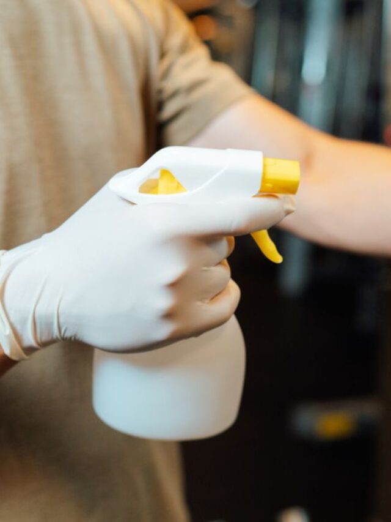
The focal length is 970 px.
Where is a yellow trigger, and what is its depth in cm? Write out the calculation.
Position in the image: (267, 246)
Endpoints: (256, 232), (280, 262)
Apparent size = sqrt((280 - 256)^2 + (262 - 232)^2) = 38 px
Actual size ≈ 2.4 cm
Depth = focal length * actual size / apparent size = 970 * 2.4 / 38 = 61.3 cm
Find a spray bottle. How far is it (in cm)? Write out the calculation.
Position in the image: (214, 355)
Endpoints: (160, 438), (219, 149)
Apparent size = sqrt((219 - 160)^2 + (438 - 149)^2) = 295 px
Actual size ≈ 19.0 cm
Depth = focal length * actual size / apparent size = 970 * 19.0 / 295 = 62.5 cm
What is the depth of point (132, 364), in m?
0.62
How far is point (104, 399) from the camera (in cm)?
64.4
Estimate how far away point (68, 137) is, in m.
0.70
